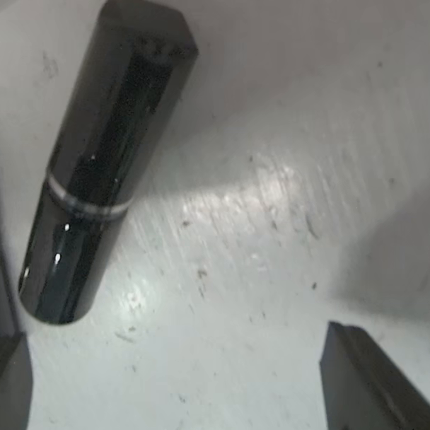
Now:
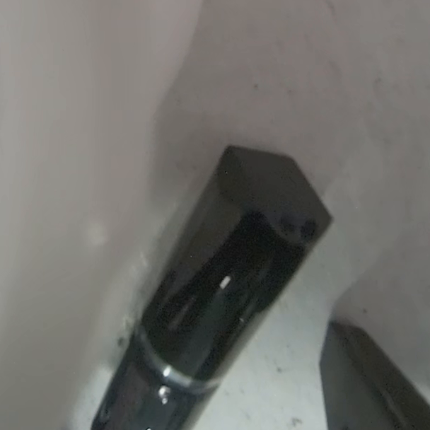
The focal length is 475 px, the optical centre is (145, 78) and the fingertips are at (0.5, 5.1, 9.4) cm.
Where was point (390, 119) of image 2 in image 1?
out of view
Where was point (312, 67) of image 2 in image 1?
out of view
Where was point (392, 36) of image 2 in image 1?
out of view
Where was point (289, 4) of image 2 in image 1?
out of view
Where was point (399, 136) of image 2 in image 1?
out of view
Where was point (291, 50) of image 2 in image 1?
out of view
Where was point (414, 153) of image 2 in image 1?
out of view
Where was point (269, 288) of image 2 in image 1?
[149, 112]
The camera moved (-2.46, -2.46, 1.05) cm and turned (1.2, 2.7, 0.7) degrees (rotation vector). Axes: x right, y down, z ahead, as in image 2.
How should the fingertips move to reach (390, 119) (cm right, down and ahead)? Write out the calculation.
In image 1: out of view, so can't triangulate
Estimated depth ~ 8.1 cm
Right of the camera = (x - centre x) * depth / focal length = (390 - 145) * 8.1 / 475 = 4.2 cm
Down from the camera = (y - centre y) * depth / focal length = (119 - 78) * 8.1 / 475 = 0.7 cm
From the fingertips = (right, down, depth) - fingertips = (4.2, 0.7, 8.1) - (0.5, 5.1, 9.4) = (3.7, -4.4, -1.3) cm
Between the fingers? no
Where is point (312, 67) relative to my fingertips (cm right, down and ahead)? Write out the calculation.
In image 1: out of view, so can't triangulate
Estimated depth ~ 8.3 cm
Right of the camera = (x - centre x) * depth / focal length = (312 - 145) * 8.3 / 475 = 2.9 cm
Down from the camera = (y - centre y) * depth / focal length = (67 - 78) * 8.3 / 475 = -0.2 cm
From the fingertips = (right, down, depth) - fingertips = (2.9, -0.2, 8.3) - (0.5, 5.1, 9.4) = (2.4, -5.3, -1.1) cm
Between the fingers? no
